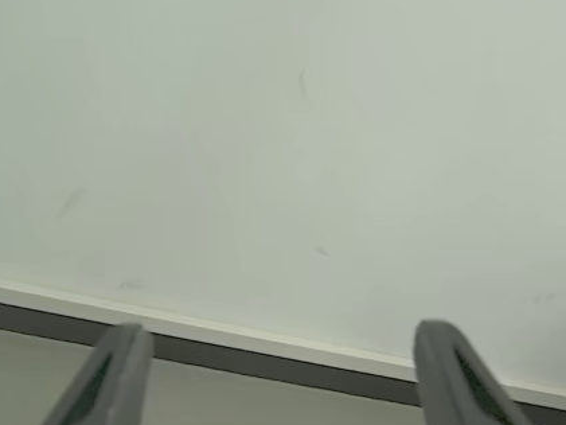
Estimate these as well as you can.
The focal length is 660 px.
Could you estimate how far the spot at (425, 66) is from the camera in metres? A rough figure will do. Leave out the unit.
Answer: 0.66
What's the distance from my viewpoint to the spot at (238, 132) in metres? A rough figure will do. Leave out the unit.
Answer: 0.69
How far into the scene is the spot at (455, 47), counting from the camera in metres? A rough figure will do. Leave out the unit.
Answer: 0.66
In three-dimensional space, how far apart are the spot at (295, 139) and the spot at (389, 197) in metres? A rough figure will do. Leave out the unit.
Answer: 0.12
Report the depth value at the spot at (295, 139). Measure in metres. A rough figure will do. Leave out the unit.
Answer: 0.69
Please report the distance between the lens and the spot at (346, 46). Measure in metres. A rough figure will do. Leave out the unit.
Answer: 0.65
In this photo, does the spot at (195, 221) lie less than 1.7 metres from the point the shot was taken from? Return a boolean.
Answer: true
depth of the spot at (389, 197)
Measure in metres. A rough figure will do. Leave out the unit.
Answer: 0.73
